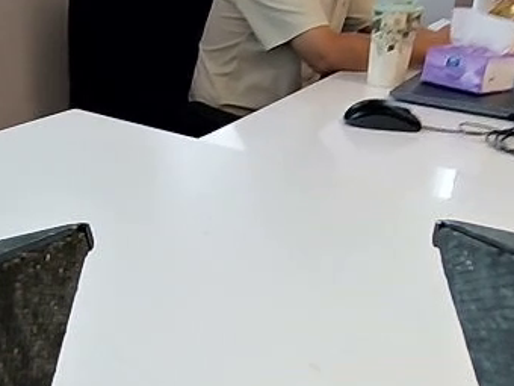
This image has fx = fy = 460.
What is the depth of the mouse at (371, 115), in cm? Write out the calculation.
True size: about 9.1 cm
Opposite edges: (345, 115), (414, 115)
Size in the image = 414 - 345 = 69 px
Depth = focal length * true size / size in the image = 460 * 9.1 / 69 = 60.7 cm
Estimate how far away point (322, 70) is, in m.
0.945
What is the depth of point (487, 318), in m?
0.080
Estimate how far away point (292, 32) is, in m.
0.935
